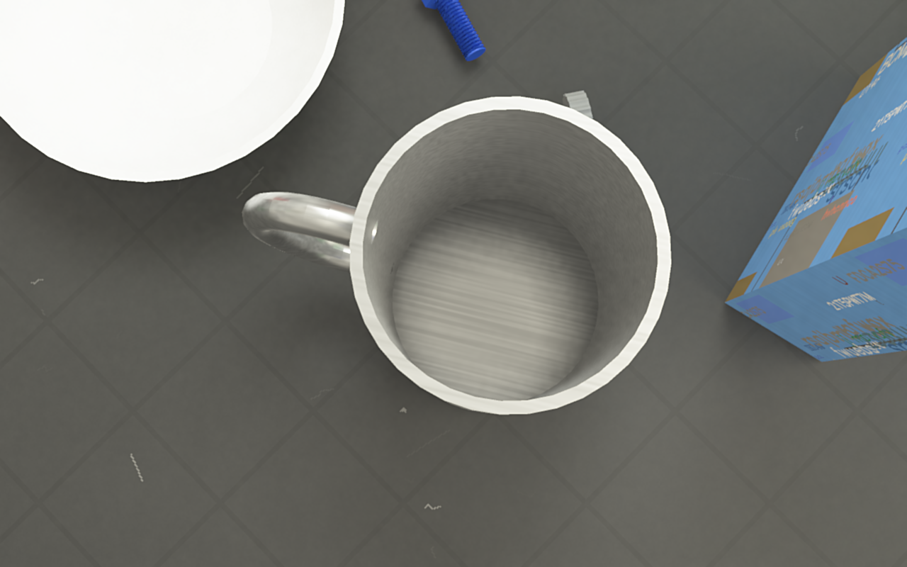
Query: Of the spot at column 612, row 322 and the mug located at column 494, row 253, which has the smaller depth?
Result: the spot at column 612, row 322
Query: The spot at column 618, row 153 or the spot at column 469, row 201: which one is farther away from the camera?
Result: the spot at column 469, row 201
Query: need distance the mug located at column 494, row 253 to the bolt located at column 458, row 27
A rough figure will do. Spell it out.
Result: eight centimetres
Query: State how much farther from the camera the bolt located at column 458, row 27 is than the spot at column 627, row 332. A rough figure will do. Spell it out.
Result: nine centimetres
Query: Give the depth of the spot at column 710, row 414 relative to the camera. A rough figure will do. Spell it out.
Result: thirty-four centimetres
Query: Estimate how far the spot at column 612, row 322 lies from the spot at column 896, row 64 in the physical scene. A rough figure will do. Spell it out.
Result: twelve centimetres
